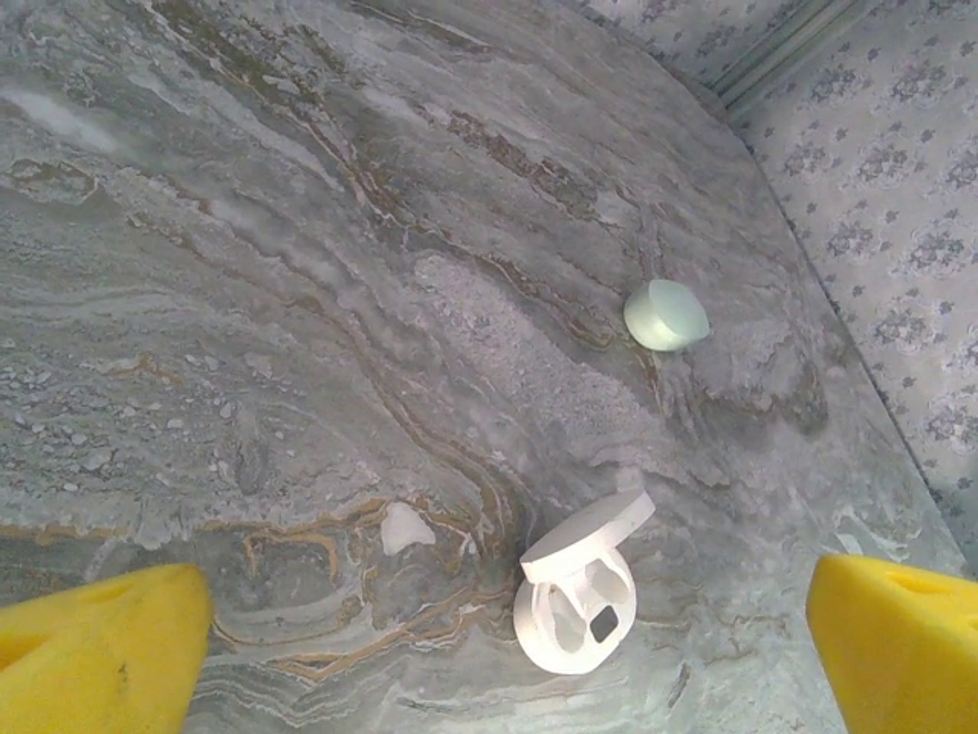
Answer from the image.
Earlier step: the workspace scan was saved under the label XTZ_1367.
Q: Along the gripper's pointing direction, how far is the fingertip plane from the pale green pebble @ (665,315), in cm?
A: 25.9 centimeters.
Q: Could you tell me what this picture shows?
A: A grey marbled surface holds a white hinged case-like object with its lid raised and a small pale green rounded object, with two yellow gripper fingers at the bottom corners and floral wallpaper behind.
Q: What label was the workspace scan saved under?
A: The workspace scan was saved under the label XTZ_1367.
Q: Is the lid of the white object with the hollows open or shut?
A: Open
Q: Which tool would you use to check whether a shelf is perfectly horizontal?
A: A spirit level
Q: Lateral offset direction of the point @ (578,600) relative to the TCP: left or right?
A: Right.
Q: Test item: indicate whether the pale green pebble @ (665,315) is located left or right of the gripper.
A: Right.
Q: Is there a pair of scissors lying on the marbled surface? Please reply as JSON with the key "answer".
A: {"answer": "no"}
